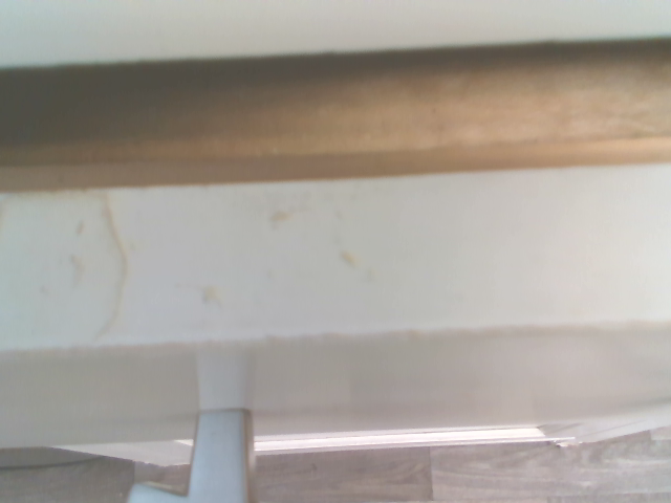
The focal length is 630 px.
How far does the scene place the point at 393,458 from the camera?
33.78 inches

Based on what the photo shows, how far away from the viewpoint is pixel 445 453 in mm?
859

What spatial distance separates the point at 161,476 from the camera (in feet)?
2.79

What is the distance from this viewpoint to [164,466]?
0.85 m

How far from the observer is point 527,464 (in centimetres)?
85.3

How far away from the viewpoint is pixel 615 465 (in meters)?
0.85

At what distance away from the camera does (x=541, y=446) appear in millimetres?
861

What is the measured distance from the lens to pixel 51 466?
2.824ft

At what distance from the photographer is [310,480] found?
84.9cm
